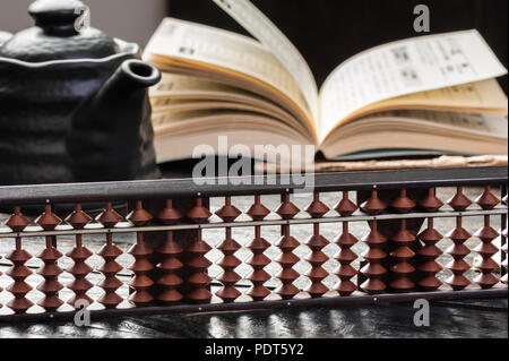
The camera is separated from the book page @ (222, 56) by 819 millimeters.
